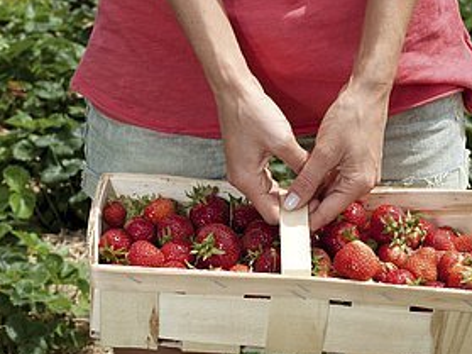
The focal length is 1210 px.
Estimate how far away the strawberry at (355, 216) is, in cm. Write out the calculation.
Opposite edges: (341, 213), (367, 224)
Physical span ≈ 4.1 cm
Span in the image = sqrt((367 - 341)^2 + (224 - 213)^2) = 28 px
Distance from the camera = focal length * physical span / span in the image = 1210 * 4.1 / 28 = 177.2 cm
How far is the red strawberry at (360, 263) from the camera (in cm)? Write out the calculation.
Opposite edges: (333, 264), (381, 264)
Physical span ≈ 6.7 cm
Span in the image = 381 - 333 = 48 px
Distance from the camera = focal length * physical span / span in the image = 1210 * 6.7 / 48 = 168.9 cm
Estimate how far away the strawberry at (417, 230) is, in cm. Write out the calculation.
Opposite edges: (414, 212), (414, 250)
Physical span ≈ 5.5 cm
Span in the image = 250 - 212 = 38 px
Distance from the camera = focal length * physical span / span in the image = 1210 * 5.5 / 38 = 175.1 cm
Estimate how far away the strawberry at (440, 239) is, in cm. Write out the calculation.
Opposite edges: (425, 238), (456, 238)
Physical span ≈ 4.6 cm
Span in the image = 456 - 425 = 31 px
Distance from the camera = focal length * physical span / span in the image = 1210 * 4.6 / 31 = 179.5 cm
